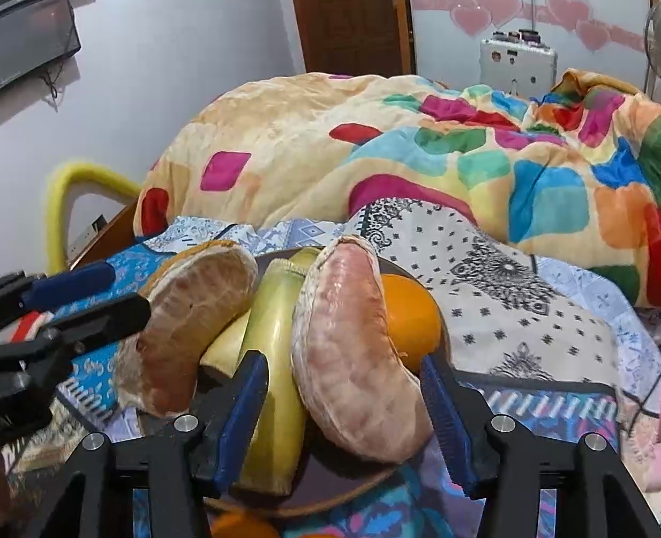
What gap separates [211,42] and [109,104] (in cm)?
80.9

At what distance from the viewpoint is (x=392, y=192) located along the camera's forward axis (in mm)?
354

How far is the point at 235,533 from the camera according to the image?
10.2 cm

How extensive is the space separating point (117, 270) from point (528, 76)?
5.271 ft

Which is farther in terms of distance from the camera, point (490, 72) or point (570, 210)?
point (490, 72)

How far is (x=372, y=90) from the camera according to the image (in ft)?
2.451

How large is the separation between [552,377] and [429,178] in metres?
0.298

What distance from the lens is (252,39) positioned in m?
1.834

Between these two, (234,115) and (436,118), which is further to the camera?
(436,118)

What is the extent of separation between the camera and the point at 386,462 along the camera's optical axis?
0.120 m

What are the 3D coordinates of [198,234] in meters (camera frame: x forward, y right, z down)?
(0.428, -0.181, -0.048)

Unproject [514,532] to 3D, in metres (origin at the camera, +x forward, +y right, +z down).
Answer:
(0.040, 0.034, 0.049)

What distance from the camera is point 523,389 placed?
0.513ft

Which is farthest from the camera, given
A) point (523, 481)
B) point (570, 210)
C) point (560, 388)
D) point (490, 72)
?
point (490, 72)

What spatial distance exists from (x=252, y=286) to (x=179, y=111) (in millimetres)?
1664

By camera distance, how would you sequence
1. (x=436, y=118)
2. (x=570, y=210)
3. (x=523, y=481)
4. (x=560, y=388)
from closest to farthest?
(x=523, y=481) < (x=560, y=388) < (x=570, y=210) < (x=436, y=118)

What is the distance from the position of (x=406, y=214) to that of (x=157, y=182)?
0.547m

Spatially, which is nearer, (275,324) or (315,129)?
(275,324)

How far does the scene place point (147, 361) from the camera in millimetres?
152

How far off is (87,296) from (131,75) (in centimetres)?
149.5

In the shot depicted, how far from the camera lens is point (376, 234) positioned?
0.326 m

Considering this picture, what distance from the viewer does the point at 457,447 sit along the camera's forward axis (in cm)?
6.9

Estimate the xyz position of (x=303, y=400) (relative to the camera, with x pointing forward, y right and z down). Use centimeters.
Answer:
(12.8, -1.1, 5.4)
